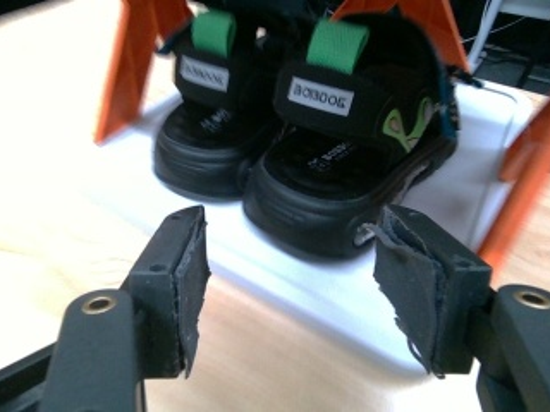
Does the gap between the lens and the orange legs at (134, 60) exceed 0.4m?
no
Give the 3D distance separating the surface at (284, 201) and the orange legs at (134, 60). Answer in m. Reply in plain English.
The distance from the surface at (284, 201) to the orange legs at (134, 60) is 0.148m.
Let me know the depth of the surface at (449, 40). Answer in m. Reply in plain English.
In camera coordinates, the surface at (449, 40) has a depth of 0.301m.
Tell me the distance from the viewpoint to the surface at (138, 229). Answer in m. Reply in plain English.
The surface at (138, 229) lies at roughly 0.210m from the camera.
